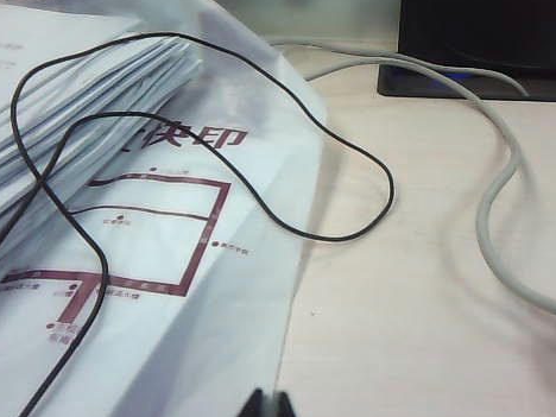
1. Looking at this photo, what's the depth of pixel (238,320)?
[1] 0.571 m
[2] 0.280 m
[2] 0.280 m
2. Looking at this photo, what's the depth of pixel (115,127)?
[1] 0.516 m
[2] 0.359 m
[2] 0.359 m
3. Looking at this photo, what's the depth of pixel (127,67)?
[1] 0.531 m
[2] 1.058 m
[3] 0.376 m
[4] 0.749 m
[3] 0.376 m
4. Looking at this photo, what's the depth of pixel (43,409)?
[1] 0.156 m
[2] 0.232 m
[2] 0.232 m
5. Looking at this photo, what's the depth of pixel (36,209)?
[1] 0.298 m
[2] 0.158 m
[1] 0.298 m
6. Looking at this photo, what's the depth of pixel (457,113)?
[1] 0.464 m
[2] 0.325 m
[1] 0.464 m
